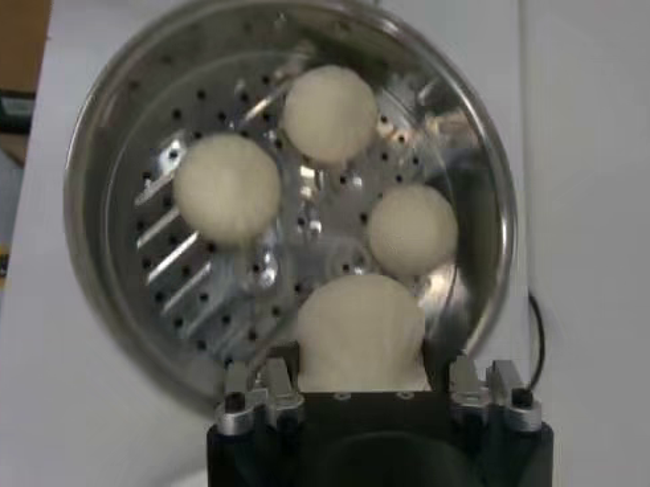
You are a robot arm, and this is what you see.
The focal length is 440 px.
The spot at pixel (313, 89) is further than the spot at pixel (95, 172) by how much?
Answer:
4.8cm behind.
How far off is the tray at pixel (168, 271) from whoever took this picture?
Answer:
That's 31.9cm.
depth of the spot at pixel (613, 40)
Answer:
About 60.1cm.
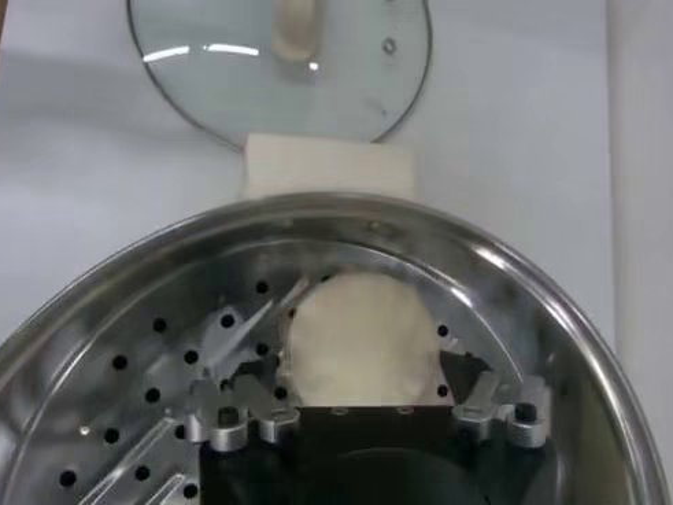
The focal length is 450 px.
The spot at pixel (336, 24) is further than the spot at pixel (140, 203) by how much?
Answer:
6.6cm behind.
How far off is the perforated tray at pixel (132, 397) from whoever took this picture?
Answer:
That's 21.9cm.
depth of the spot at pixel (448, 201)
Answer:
About 43.9cm.
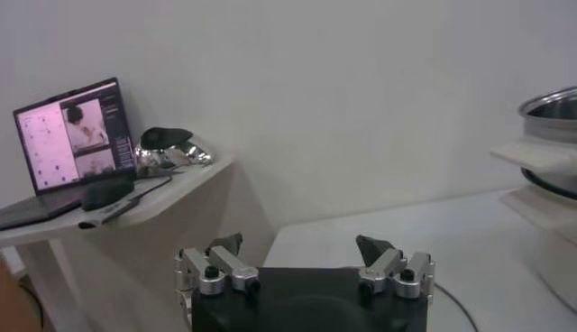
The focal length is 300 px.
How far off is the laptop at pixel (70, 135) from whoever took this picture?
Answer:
That's 77.2cm.
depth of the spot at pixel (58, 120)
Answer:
About 77.5cm.
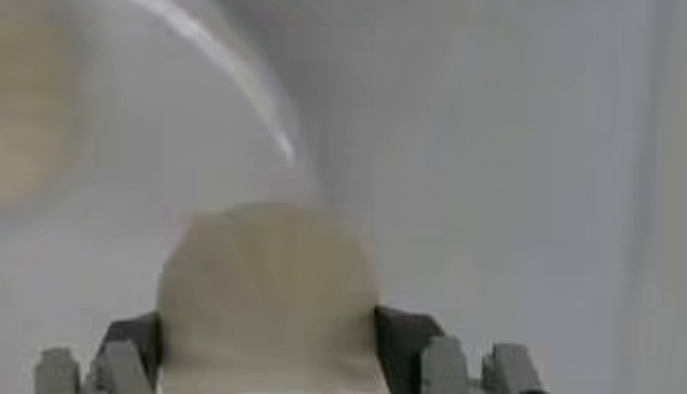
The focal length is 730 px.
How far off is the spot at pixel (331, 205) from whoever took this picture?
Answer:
That's 35.2cm.
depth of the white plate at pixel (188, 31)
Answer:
About 29.3cm.
